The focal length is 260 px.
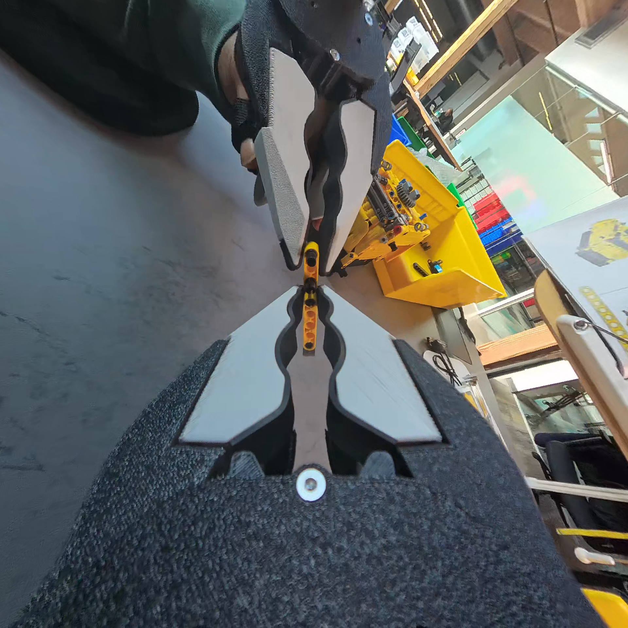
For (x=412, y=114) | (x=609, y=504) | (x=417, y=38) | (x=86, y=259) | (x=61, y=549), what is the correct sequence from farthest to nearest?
1. (x=417, y=38)
2. (x=412, y=114)
3. (x=609, y=504)
4. (x=86, y=259)
5. (x=61, y=549)

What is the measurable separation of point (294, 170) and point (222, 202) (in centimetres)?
13.8

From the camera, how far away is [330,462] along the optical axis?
0.639 ft

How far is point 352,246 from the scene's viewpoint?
28.1cm

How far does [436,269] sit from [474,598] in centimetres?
58.2

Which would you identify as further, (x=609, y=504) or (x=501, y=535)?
(x=609, y=504)

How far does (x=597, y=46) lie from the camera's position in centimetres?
361.8

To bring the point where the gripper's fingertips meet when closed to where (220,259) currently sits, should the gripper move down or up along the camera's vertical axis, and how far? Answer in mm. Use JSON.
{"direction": "up", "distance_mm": 28}

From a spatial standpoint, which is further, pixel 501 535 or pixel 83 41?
pixel 83 41

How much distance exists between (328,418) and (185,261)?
0.159 m

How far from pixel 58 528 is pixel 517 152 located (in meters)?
6.107

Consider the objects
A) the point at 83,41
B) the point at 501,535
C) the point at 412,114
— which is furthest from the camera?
the point at 412,114

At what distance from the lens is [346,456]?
20.3 cm

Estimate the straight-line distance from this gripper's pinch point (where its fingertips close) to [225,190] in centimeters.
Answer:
16.3

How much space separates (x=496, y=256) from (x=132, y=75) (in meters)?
5.499

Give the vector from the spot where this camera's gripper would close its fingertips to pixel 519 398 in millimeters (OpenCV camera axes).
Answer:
(2554, 1071, 3126)

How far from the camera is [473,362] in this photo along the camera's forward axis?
52.2 cm

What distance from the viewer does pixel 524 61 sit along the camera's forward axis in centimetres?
492.4

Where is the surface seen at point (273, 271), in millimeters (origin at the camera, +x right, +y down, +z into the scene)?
(-37, -39, 245)

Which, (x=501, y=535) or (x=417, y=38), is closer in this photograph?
(x=501, y=535)

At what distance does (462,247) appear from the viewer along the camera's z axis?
0.550 m

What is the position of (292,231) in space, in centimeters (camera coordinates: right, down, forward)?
(-1.1, -4.1, 13.0)

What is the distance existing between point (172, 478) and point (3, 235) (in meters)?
0.156

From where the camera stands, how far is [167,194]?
202mm

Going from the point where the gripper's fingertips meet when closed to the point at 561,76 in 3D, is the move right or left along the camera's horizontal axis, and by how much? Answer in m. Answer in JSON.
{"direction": "right", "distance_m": 3.774}

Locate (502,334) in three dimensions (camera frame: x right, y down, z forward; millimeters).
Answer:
(2831, 307, 3963)

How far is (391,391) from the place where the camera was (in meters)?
0.076
